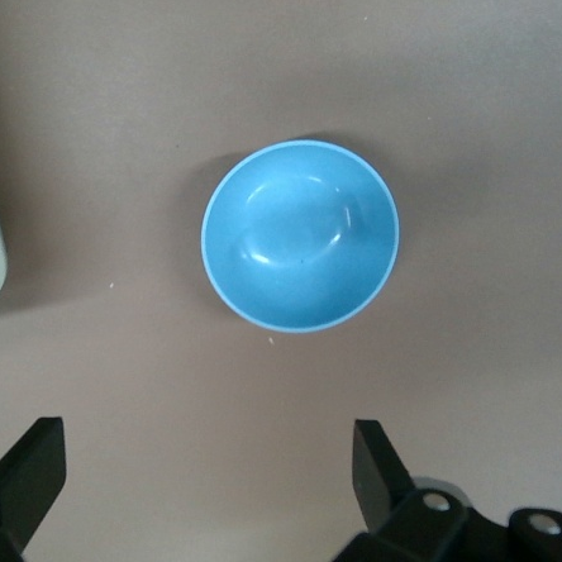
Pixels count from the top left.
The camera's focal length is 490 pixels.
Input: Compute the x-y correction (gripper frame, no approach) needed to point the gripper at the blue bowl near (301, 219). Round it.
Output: right by 6 centimeters and up by 8 centimeters
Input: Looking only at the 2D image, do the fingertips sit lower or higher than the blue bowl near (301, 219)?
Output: lower
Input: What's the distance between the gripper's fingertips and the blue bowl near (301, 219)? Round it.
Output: 23 centimeters
